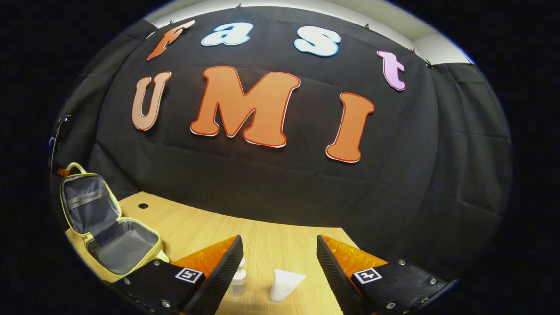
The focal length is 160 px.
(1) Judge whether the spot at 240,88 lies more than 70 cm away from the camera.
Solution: No
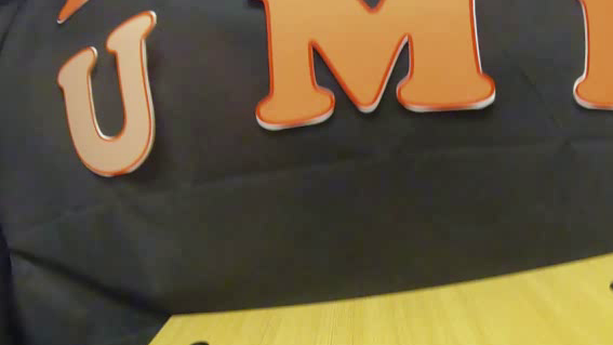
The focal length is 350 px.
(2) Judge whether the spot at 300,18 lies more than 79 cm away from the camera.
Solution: No
